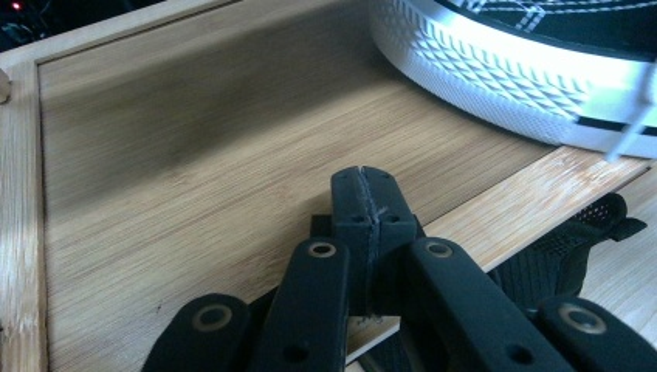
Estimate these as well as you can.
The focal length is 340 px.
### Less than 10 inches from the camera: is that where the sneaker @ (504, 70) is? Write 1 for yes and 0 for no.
1

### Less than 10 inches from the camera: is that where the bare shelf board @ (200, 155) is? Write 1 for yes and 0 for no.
1

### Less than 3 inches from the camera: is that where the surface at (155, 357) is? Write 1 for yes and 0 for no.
1

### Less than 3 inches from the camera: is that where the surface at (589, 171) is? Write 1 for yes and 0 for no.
0

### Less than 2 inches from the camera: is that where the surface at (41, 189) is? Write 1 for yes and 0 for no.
0

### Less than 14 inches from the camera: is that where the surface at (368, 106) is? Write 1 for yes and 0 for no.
1

